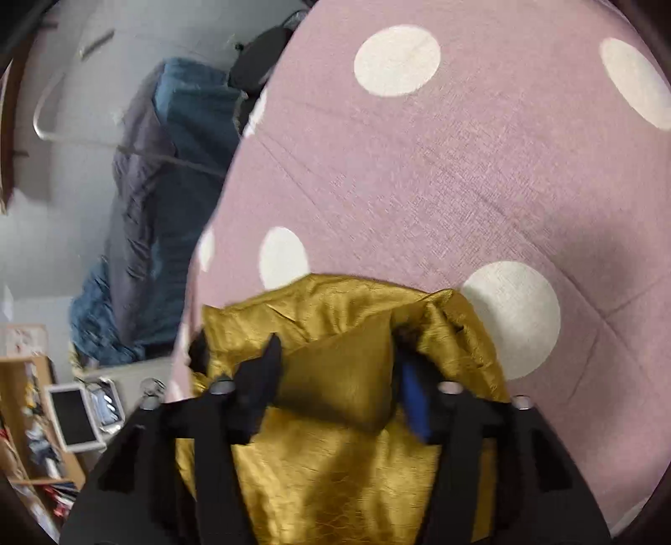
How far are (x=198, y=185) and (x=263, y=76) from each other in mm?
415

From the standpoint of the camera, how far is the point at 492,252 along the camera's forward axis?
0.372 feet

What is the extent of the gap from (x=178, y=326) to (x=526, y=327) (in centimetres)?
160.0

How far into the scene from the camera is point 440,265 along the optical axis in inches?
5.23

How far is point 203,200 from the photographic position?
2.431 ft

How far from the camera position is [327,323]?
17.0 cm

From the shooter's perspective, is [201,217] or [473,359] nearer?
[473,359]

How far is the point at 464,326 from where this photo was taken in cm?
10.8

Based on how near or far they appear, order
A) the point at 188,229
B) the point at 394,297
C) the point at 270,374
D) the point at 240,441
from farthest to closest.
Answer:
the point at 188,229
the point at 394,297
the point at 270,374
the point at 240,441

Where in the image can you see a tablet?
(73,414)

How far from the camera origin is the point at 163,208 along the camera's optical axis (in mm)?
649

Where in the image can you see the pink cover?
(461, 167)

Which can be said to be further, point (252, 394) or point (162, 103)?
point (162, 103)

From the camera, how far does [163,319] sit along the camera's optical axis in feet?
3.81

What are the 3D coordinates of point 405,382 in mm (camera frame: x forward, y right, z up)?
(87, 27, -39)

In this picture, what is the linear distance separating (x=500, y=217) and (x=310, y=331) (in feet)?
0.45

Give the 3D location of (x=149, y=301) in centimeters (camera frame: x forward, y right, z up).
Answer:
(96.0, -81.3, -12.0)

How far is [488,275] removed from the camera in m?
0.12

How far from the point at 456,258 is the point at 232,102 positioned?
2.803ft
